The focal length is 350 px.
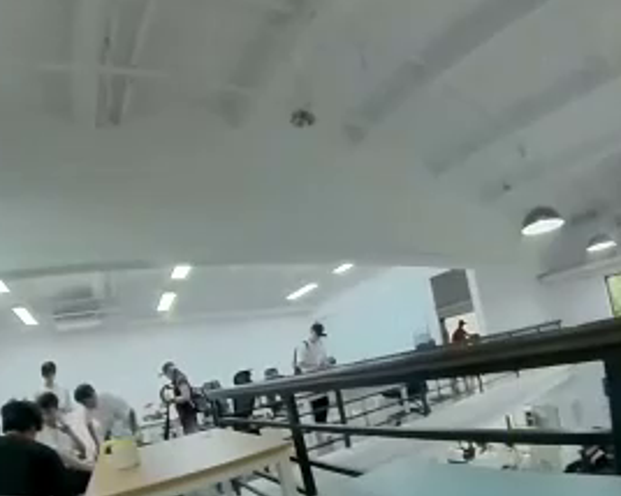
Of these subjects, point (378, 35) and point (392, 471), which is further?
point (378, 35)

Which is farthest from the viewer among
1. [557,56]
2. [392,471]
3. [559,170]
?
[559,170]

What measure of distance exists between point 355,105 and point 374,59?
25.73 inches

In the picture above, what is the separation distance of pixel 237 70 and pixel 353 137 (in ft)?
5.623

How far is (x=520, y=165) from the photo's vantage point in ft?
15.426

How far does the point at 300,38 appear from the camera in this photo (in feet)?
9.660

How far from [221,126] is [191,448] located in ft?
10.185

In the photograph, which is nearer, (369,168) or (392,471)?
(392,471)

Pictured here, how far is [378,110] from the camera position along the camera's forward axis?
13.042ft

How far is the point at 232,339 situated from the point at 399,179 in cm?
386.3

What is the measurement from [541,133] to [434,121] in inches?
57.60

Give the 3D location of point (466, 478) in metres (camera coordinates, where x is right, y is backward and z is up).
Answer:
(0.311, -0.559, -0.466)

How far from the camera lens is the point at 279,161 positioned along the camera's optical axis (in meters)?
3.976

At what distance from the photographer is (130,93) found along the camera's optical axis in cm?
302.9

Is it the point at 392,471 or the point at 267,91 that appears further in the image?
the point at 267,91

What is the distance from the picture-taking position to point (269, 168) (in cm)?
391.5

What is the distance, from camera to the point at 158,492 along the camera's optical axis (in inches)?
39.83

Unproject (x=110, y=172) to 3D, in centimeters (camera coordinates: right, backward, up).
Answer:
(-181.3, -318.7, 73.6)

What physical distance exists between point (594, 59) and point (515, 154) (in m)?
1.723

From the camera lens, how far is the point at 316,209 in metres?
4.109

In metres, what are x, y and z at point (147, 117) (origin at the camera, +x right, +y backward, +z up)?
(-1.571, -3.413, 1.289)

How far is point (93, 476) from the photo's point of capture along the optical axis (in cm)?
128.1

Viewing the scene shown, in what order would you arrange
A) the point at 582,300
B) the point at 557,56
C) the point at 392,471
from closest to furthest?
the point at 392,471, the point at 557,56, the point at 582,300
